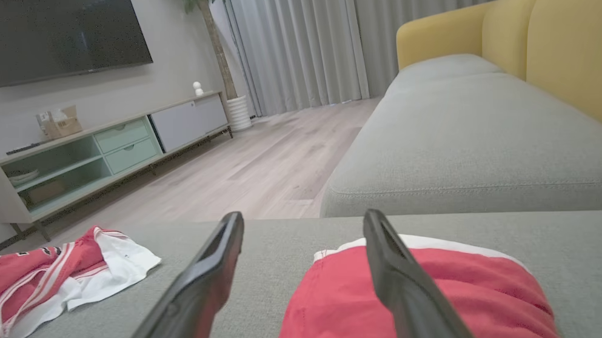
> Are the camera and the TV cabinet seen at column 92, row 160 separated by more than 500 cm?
no
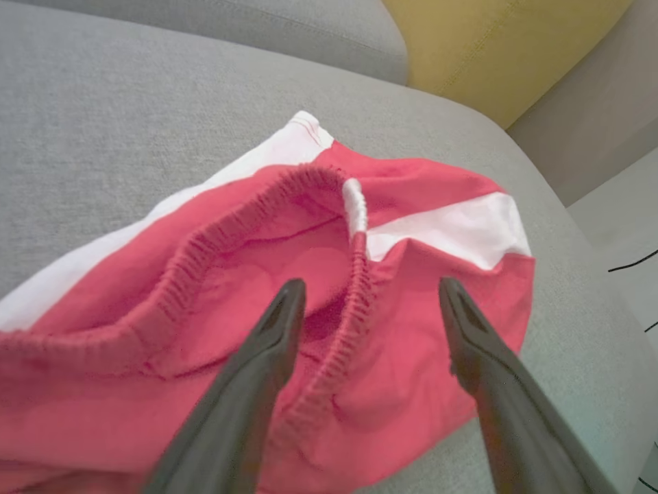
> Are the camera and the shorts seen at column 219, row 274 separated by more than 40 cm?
no
